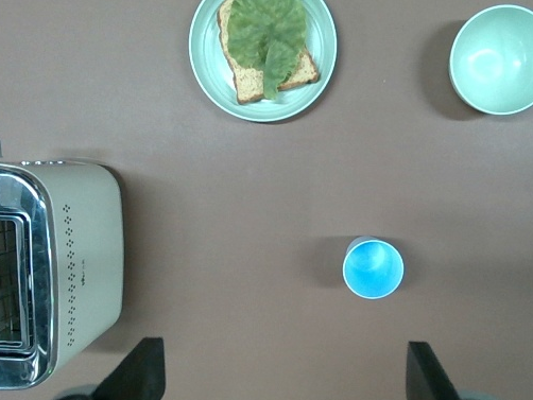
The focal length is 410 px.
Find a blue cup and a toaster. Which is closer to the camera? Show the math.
Blue cup: pixel (374, 264), depth: about 59.1 cm
Toaster: pixel (46, 219), depth: about 43.2 cm
Comparison: 43.2 < 59.1
Closer to the camera: toaster
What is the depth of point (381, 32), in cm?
56.6
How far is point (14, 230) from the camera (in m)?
0.446
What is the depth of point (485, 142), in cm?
58.2
